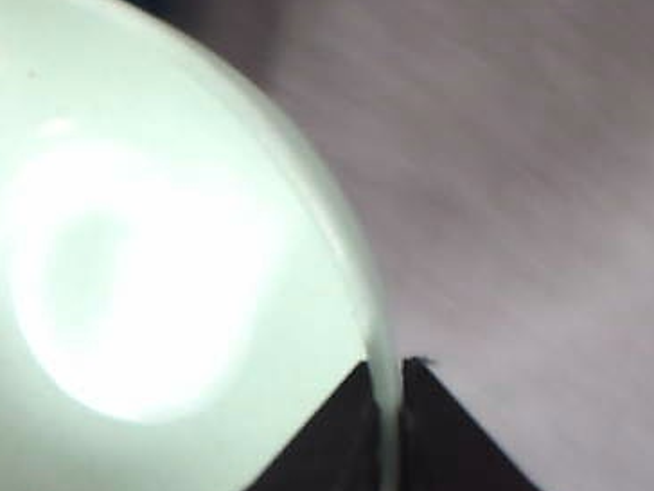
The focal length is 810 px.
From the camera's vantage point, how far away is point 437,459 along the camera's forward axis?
0.093m

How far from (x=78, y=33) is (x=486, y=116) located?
12.2cm

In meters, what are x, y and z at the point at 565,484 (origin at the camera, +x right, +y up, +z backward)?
(0.069, -0.069, -0.236)

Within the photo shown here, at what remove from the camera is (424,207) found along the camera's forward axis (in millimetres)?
231

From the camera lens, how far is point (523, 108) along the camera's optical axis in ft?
0.714

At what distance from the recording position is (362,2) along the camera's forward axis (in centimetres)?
22.4

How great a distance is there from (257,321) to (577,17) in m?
0.121

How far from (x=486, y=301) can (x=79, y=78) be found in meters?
0.133

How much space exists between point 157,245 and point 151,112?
29 millimetres

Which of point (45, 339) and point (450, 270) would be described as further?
point (450, 270)

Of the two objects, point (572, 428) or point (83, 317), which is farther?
point (572, 428)

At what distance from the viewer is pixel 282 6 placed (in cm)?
23.0

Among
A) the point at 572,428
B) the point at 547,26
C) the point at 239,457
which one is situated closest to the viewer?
the point at 239,457

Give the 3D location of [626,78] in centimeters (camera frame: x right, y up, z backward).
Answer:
(7.9, 4.4, -20.9)

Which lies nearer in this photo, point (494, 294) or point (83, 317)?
point (83, 317)

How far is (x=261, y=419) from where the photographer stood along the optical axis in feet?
0.511

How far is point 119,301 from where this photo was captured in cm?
16.6

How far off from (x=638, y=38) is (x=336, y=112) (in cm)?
8.5

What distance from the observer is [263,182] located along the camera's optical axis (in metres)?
0.142

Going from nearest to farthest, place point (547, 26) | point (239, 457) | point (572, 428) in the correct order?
point (239, 457) → point (547, 26) → point (572, 428)

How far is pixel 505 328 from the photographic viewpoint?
23.1cm

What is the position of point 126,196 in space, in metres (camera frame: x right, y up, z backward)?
(-0.038, 0.009, -0.157)

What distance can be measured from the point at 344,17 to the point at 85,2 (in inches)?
5.16
